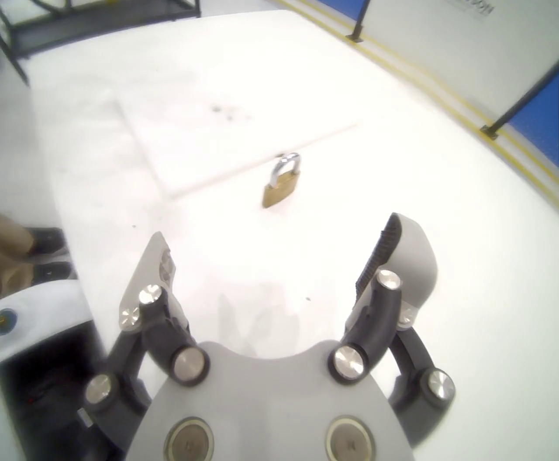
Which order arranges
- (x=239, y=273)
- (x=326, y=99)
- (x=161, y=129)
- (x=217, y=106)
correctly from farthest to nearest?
(x=326, y=99) → (x=217, y=106) → (x=161, y=129) → (x=239, y=273)

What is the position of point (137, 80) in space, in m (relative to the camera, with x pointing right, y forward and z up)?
(-0.210, 0.309, 0.219)

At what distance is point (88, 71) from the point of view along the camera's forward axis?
307mm

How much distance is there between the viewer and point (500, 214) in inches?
10.82

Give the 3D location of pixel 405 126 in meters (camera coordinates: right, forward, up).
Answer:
(0.215, 0.336, 0.158)

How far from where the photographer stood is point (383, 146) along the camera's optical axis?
1.005ft

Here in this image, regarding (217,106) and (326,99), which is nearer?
(217,106)

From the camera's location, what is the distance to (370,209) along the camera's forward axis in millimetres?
250

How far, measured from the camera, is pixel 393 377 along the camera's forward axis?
6.91 inches

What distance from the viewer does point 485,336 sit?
0.20 meters

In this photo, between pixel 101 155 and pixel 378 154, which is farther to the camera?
pixel 378 154

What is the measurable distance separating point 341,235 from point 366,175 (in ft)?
0.33

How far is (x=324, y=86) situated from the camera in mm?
359

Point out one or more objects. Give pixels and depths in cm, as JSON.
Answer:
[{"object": "lock", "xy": [281, 183], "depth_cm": 21.3}]

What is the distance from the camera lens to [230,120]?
11.36 inches

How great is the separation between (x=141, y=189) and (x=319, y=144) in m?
0.23

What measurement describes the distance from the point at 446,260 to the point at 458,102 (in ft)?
6.98

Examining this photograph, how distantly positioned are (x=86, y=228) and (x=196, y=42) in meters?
0.40
